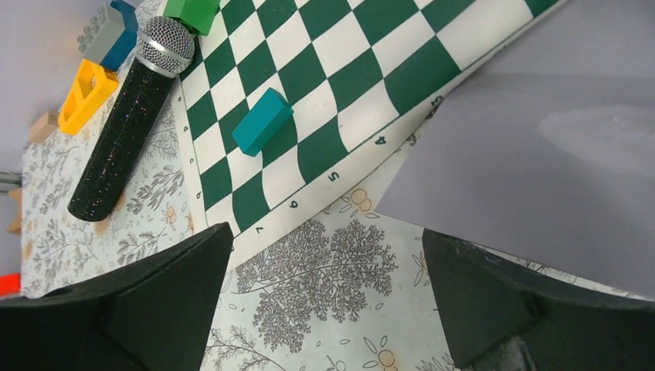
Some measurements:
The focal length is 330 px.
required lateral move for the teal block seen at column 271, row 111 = Left.
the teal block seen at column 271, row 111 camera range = 24.7 centimeters.
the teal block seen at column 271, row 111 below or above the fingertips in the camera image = Above.
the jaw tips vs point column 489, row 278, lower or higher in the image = Higher.
